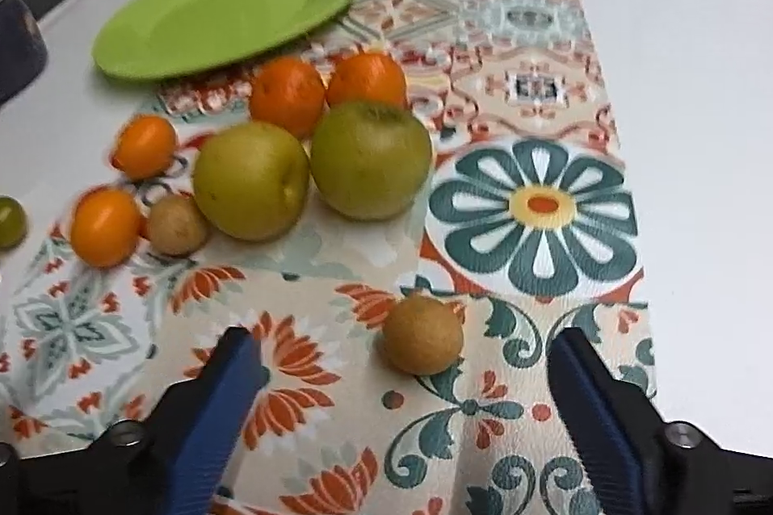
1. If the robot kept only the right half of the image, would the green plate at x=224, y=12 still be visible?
No.
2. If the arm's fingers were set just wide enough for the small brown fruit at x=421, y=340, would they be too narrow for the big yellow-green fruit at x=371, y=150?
Yes.
